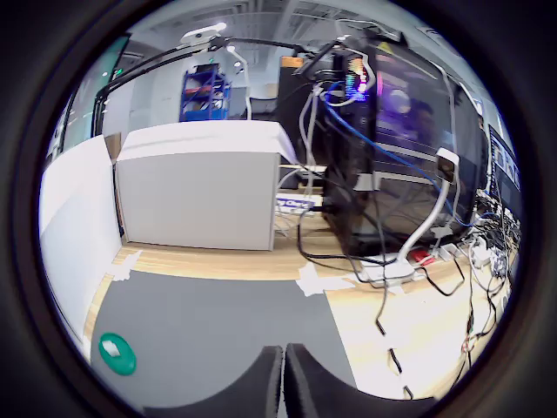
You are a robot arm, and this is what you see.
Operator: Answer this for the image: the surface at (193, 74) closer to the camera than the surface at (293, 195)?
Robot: nope
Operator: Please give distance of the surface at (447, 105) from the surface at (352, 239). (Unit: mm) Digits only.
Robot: 412
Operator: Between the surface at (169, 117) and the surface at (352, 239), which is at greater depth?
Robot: surface at (169, 117)
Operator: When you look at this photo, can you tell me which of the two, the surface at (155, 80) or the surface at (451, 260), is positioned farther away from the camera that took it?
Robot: surface at (155, 80)
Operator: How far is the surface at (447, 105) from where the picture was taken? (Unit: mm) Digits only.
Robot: 344
